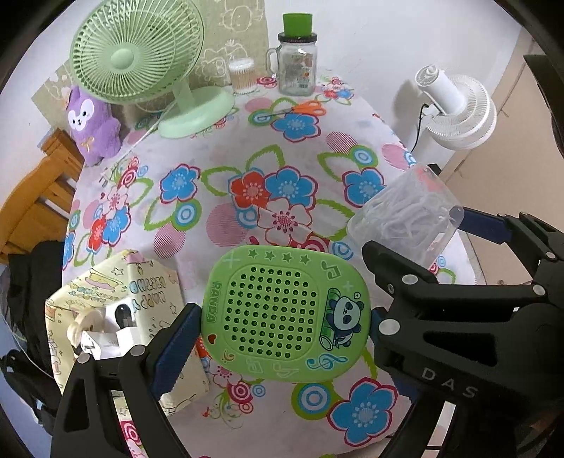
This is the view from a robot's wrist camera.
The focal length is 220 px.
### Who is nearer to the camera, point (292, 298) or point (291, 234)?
Point (292, 298)

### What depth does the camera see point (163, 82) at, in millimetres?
213mm

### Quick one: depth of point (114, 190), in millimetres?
312mm

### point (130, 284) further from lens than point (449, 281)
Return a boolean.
False

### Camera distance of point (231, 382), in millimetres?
207mm

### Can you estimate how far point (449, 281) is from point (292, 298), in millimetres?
257mm

